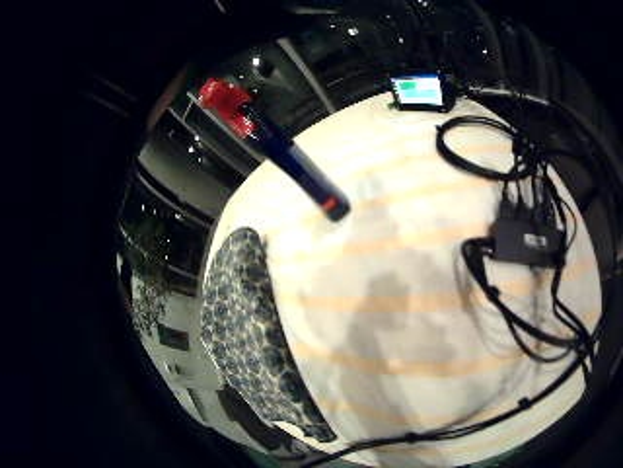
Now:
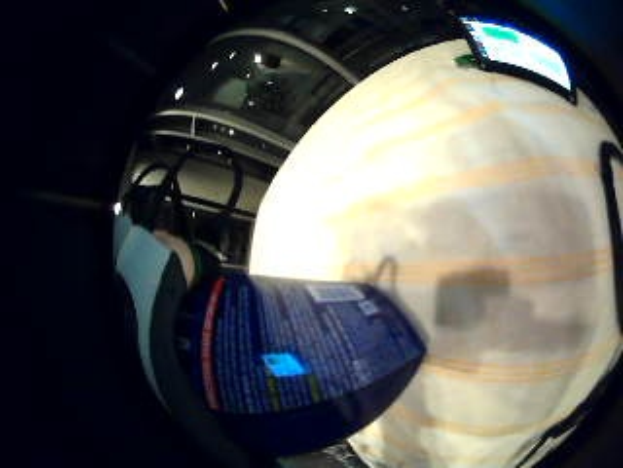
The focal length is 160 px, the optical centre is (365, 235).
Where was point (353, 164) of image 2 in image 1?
[323, 147]
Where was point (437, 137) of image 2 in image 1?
[366, 131]
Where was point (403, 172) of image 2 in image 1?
[348, 145]
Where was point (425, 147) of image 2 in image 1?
[360, 135]
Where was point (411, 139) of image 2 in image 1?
[355, 133]
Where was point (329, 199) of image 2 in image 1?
hidden
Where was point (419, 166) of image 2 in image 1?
[355, 142]
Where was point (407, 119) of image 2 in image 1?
[356, 126]
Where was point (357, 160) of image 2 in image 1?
[325, 145]
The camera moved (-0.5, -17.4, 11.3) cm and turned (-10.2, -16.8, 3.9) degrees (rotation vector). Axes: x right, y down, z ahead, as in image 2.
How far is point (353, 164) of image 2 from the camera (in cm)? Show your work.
In image 1: (323, 147)
Lens distortion: too large to triangulate
Depth by eye ≈ 20.5 cm
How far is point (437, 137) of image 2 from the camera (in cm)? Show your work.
In image 1: (366, 131)
Lens distortion: too large to triangulate
Depth by eye ≈ 12.3 cm
